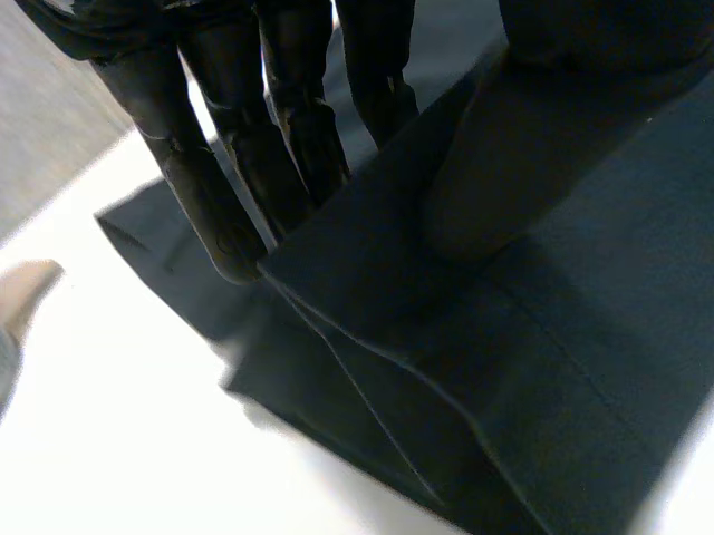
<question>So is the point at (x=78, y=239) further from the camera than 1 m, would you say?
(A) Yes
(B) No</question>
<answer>B</answer>
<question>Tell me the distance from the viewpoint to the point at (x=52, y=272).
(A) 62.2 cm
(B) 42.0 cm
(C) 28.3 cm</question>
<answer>B</answer>
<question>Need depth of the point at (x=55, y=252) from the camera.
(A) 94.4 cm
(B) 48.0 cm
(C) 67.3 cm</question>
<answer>B</answer>
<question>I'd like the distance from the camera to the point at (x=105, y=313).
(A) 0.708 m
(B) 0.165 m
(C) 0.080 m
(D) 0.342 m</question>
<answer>D</answer>
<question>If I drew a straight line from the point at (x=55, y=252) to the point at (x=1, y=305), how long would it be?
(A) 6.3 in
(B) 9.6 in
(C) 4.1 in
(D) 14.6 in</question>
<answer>C</answer>
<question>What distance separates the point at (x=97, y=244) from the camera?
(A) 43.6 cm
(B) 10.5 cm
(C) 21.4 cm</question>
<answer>A</answer>
